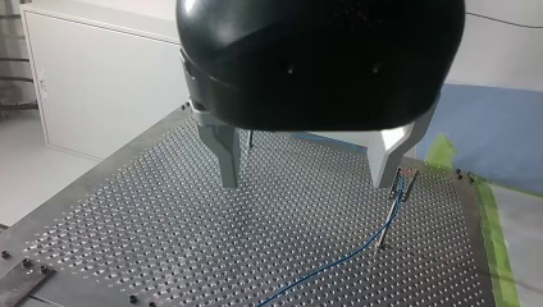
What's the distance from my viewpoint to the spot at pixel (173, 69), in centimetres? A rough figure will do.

161

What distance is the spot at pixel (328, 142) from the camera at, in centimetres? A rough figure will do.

106

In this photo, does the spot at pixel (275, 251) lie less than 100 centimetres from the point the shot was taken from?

yes

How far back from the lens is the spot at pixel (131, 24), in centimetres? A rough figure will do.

163

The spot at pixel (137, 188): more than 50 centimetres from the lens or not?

yes

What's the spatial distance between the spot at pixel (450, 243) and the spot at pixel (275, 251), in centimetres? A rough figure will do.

35

